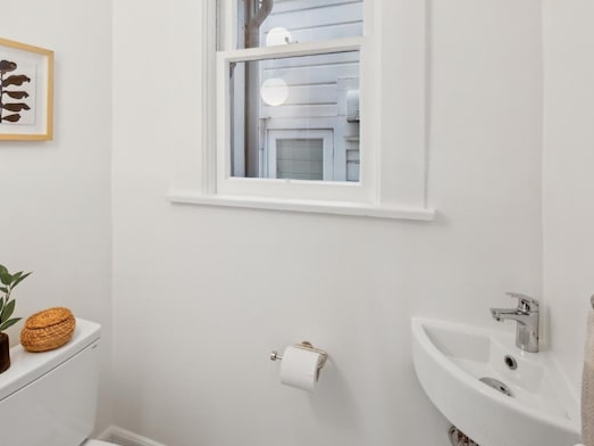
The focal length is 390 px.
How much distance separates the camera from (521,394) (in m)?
1.05

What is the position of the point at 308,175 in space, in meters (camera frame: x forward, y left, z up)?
(1.46, -0.04, 0.18)

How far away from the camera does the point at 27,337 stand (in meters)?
1.14

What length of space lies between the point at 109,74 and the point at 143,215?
606mm

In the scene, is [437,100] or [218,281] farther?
[218,281]

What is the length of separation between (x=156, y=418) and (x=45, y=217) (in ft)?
3.07

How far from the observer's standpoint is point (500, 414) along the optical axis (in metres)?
0.86

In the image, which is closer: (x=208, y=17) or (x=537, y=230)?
(x=537, y=230)

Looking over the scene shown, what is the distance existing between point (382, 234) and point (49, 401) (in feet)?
3.68

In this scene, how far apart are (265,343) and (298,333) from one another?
0.46 feet

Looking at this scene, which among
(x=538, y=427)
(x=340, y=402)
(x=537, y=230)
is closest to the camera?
(x=538, y=427)

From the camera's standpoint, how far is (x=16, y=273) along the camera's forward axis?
1220mm

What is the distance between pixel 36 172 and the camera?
1335 millimetres

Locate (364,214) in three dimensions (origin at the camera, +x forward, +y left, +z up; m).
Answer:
(1.26, -0.21, 0.03)

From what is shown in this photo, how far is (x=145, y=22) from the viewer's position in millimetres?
1547

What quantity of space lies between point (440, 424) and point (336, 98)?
3.68 ft

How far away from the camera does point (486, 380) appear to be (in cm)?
110

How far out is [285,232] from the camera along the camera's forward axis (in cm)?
138

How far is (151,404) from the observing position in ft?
5.38

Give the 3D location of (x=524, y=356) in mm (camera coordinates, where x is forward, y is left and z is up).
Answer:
(1085, -618, -364)

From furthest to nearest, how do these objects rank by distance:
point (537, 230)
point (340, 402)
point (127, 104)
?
point (127, 104) → point (340, 402) → point (537, 230)

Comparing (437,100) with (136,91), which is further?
(136,91)

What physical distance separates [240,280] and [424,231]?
678 millimetres
